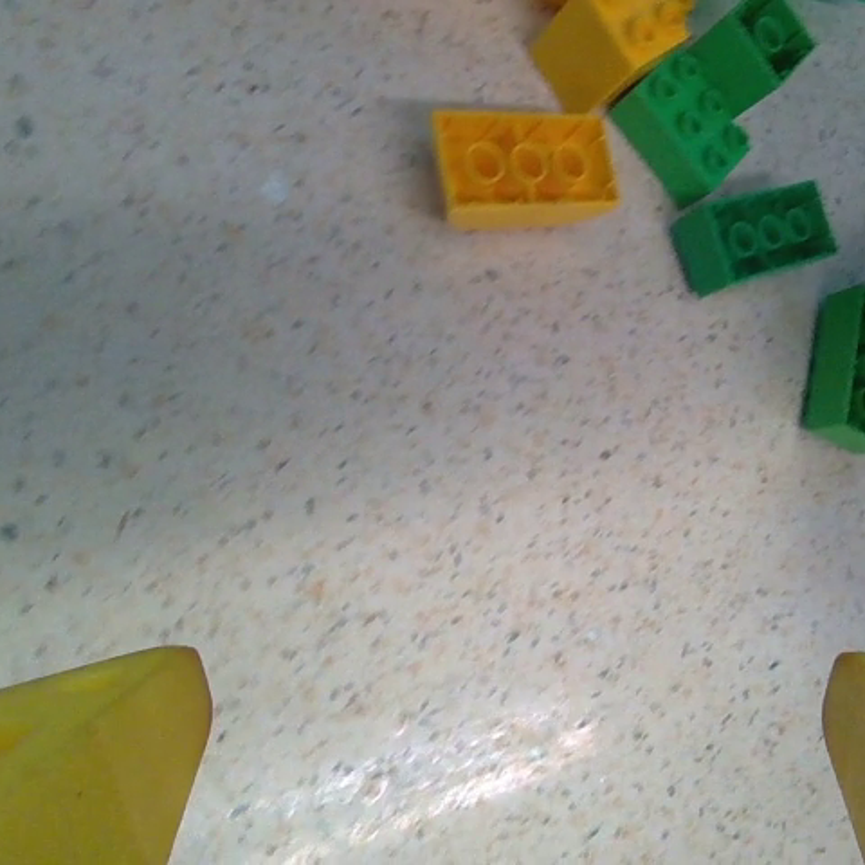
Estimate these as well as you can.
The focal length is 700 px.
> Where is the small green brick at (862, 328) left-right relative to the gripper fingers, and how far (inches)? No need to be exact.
right 6
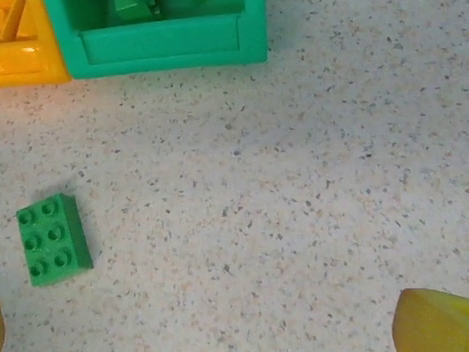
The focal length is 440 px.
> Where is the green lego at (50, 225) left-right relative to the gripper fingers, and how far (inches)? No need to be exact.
left 3
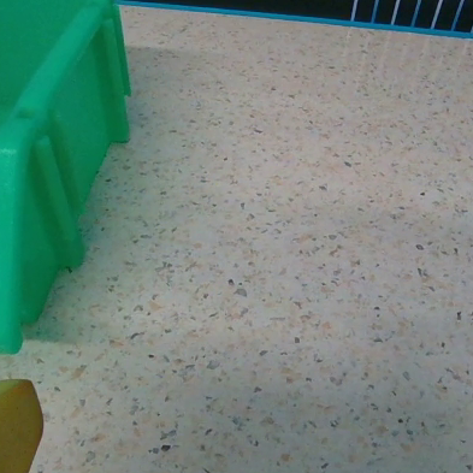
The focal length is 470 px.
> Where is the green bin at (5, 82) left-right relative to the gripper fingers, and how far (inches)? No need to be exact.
left 6
